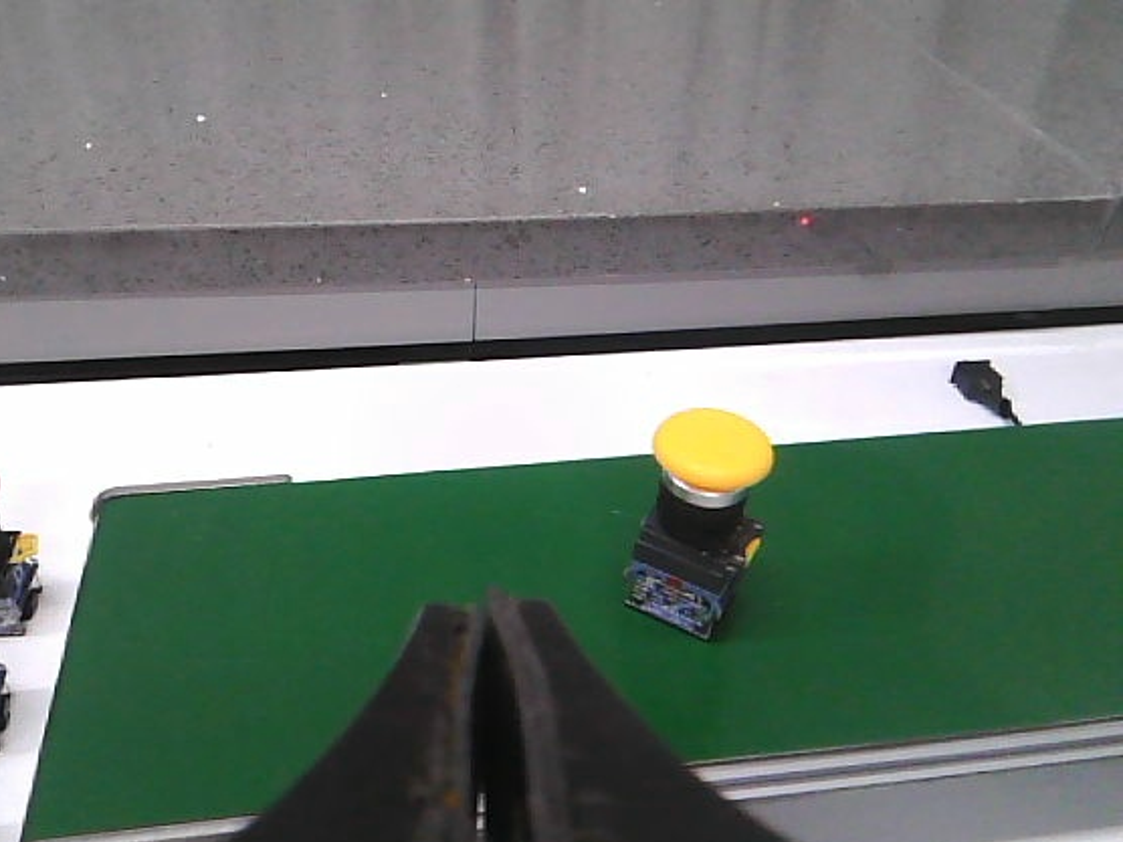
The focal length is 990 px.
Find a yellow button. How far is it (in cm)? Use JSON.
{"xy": [711, 449], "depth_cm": 30.4}
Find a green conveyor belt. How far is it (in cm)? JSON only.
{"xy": [932, 586], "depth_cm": 36.9}
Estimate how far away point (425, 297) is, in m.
0.578
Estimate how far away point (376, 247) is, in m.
0.544
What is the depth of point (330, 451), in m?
0.531
